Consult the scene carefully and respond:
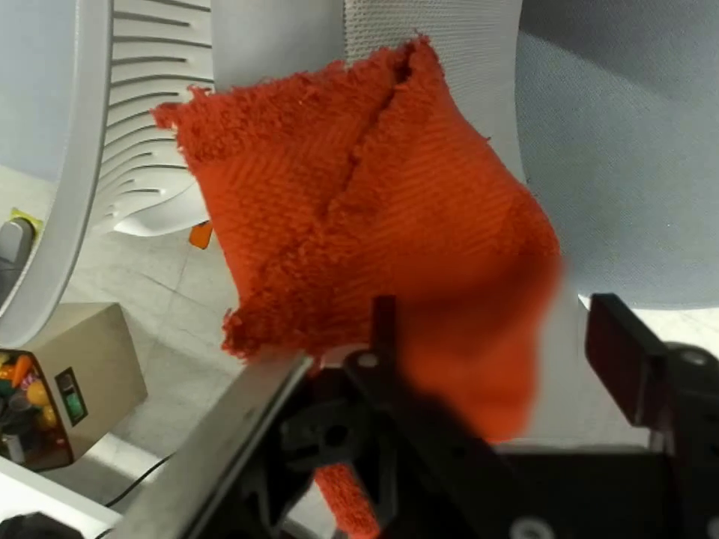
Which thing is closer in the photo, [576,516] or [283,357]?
[576,516]

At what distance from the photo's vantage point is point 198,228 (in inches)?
51.33

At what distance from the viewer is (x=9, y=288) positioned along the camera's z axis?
4.643ft

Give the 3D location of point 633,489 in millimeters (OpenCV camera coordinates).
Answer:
(44, 35, 84)

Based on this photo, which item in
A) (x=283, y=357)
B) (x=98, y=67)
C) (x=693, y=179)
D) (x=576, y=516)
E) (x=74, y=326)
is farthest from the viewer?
(x=74, y=326)

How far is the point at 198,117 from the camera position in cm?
18.9

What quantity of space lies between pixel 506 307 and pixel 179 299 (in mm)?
1279

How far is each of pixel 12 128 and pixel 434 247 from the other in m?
0.820

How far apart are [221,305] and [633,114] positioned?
1.043 meters

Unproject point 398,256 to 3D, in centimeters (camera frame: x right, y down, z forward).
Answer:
(1.4, -0.5, 19.2)

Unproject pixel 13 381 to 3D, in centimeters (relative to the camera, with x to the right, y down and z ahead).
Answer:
(-76.6, 25.0, 128.9)

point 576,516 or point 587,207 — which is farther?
point 587,207

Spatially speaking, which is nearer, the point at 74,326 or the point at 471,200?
the point at 471,200

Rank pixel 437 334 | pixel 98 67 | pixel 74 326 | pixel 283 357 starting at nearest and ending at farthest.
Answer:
1. pixel 283 357
2. pixel 437 334
3. pixel 98 67
4. pixel 74 326

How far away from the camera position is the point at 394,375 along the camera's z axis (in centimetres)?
11.3

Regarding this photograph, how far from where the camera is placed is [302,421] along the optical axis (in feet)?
0.371

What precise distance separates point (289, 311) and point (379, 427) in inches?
3.34

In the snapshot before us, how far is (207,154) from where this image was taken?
190 millimetres

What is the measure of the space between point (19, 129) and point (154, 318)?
679 millimetres

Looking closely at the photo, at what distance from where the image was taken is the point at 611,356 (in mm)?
146

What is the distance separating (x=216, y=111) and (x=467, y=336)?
4.48 inches

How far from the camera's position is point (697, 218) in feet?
1.884

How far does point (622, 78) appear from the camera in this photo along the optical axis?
0.530m
